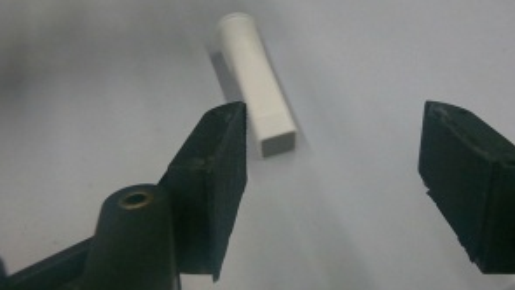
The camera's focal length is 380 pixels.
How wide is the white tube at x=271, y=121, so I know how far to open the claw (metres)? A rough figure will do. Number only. 0.02
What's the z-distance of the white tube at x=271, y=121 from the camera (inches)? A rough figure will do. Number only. 7
